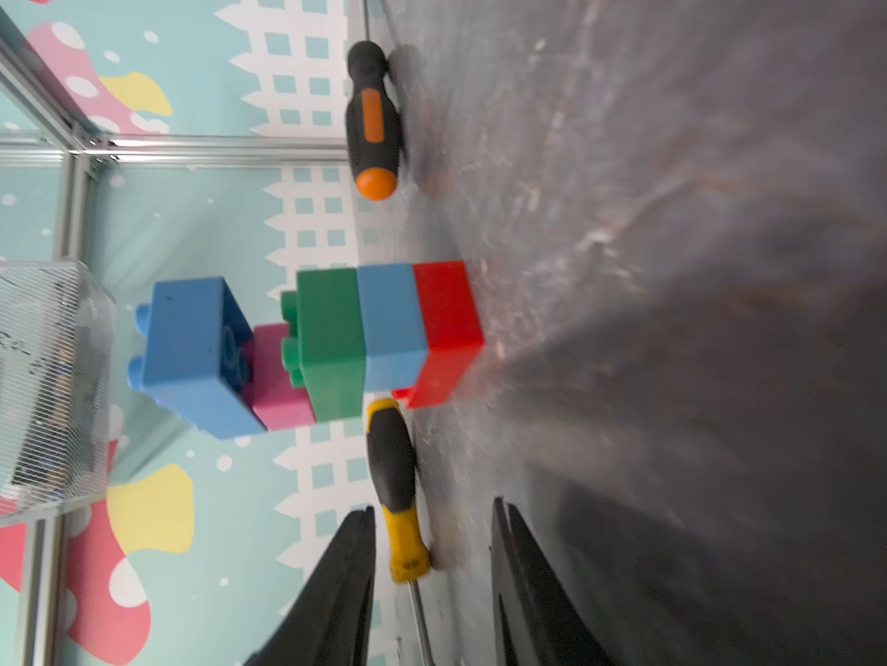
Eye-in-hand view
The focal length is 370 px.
Query: What's the lateral misalignment of the pink brick located at (283, 410) relative to the jaws? No need to be exact.
Result: Close to 5 centimeters to the left.
Query: Suppose you drive the end effector forward by 10 centimeters. Would you still come up short of the short blue brick located at (393, 327)?
Result: no
Query: how much further does the gripper need to advance to be level with the long green brick located at (323, 350)
No need to be exact.
Result: The long green brick located at (323, 350) is 3 centimeters ahead.
